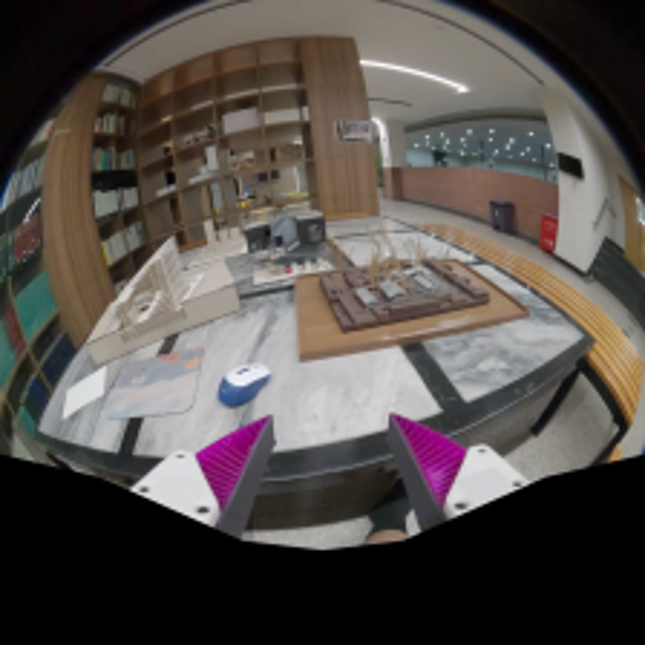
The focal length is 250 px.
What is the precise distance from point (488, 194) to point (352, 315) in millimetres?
5079

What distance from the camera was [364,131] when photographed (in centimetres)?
230.3

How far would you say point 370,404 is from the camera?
1.270ft

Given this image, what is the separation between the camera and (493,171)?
3.24m

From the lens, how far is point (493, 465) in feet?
0.25

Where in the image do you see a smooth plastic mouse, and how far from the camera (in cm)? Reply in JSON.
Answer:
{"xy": [246, 381], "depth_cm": 42.3}

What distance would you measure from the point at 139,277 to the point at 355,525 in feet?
3.18

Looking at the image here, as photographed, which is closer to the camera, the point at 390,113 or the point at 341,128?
the point at 341,128

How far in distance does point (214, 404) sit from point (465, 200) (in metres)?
5.87

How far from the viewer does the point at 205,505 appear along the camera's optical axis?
63 mm

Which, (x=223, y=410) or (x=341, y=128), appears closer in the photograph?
(x=223, y=410)

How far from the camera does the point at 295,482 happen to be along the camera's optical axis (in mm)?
294

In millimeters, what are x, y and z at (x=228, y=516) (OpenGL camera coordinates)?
(-36, -74, -68)

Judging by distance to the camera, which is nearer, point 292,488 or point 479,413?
point 292,488

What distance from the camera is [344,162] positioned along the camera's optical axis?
97.69 inches

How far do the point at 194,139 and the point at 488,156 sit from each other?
5.71 m

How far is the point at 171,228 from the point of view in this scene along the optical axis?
9.604 feet

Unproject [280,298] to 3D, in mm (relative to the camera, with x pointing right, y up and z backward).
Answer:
(-128, 73, -758)

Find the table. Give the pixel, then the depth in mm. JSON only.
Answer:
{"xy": [490, 361], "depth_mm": 421}
